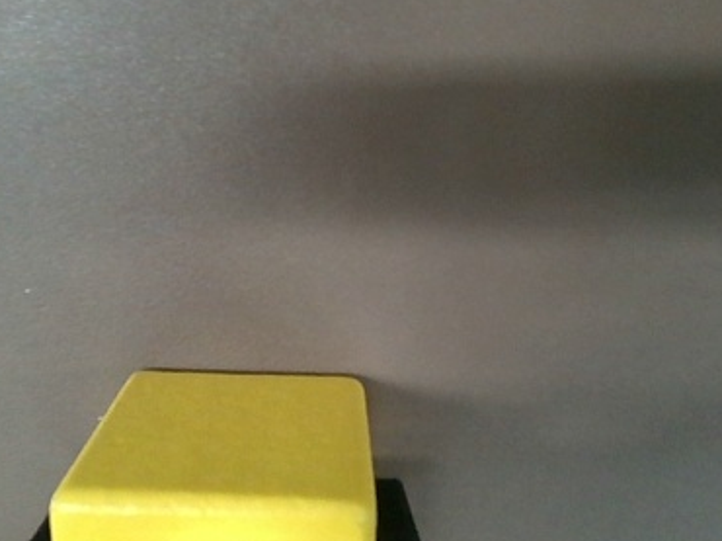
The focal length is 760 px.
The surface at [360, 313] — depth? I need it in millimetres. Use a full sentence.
The camera sees the surface at [360, 313] at a depth of 157 millimetres.

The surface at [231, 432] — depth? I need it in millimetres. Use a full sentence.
The camera sees the surface at [231, 432] at a depth of 134 millimetres.

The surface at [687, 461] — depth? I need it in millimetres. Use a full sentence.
The camera sees the surface at [687, 461] at a depth of 168 millimetres.

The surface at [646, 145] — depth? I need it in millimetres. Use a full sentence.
The camera sees the surface at [646, 145] at a depth of 150 millimetres.

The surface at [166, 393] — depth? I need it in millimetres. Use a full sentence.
The camera sees the surface at [166, 393] at a depth of 147 millimetres.

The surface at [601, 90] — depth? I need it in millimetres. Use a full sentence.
The camera sees the surface at [601, 90] at a depth of 147 millimetres.

